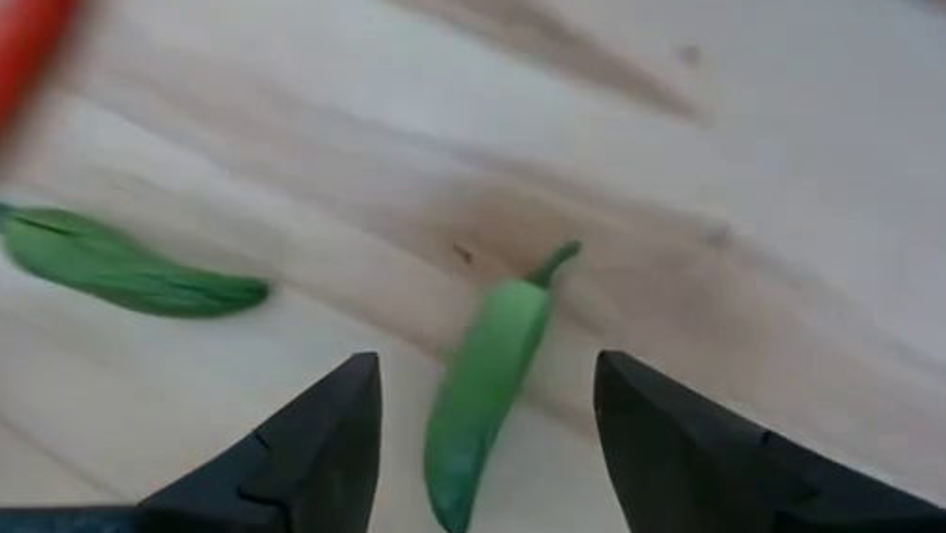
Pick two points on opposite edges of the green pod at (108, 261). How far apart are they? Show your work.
Actual span ≈ 1.5 cm
Edge pixels: (96, 296), (120, 230)
Span in pixels = √((120 - 96)² + (296 - 230)²) = 70 px
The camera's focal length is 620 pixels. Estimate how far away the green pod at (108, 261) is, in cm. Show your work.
Distance from the camera = focal length × actual span / span in pixels = 620 × 1.5 / 70 = 13.3 cm
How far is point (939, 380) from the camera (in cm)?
12.1
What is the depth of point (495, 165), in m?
0.125
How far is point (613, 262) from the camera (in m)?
0.125
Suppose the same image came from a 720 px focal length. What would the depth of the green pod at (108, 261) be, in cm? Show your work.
Distance from the camera = focal length × actual span / span in pixels = 720 × 1.5 / 70 = 15.4 cm
